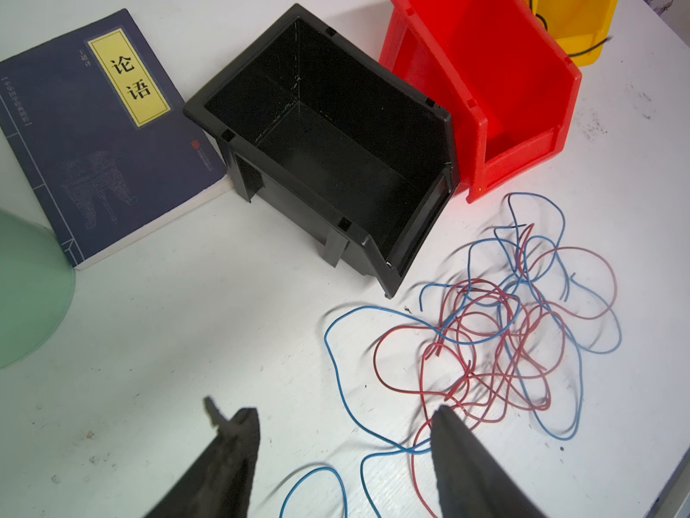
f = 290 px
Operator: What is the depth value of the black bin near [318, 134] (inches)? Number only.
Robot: 10.8
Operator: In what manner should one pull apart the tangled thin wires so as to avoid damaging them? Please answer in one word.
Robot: Gently
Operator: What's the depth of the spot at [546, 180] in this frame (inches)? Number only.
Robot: 12.1
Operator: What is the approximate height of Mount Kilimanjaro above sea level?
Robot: Mount Kilimanjaro rises approximately 5,895 metres above sea level.
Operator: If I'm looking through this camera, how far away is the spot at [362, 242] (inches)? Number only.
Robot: 6.9
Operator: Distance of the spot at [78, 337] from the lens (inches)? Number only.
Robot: 8.1
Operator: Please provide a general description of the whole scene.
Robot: A pale work surface holds a dark blue book, a row of open plastic bins in black, red and yellow, and a loose tangle of thin red and blue wires. Part of a pale green, rounded object is visible at the left edge. Two dark gripper fingers extend into view from the bottom.
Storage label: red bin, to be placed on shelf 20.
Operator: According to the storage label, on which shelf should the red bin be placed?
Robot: Shelf 20
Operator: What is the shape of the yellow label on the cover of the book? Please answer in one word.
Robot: Rectangular
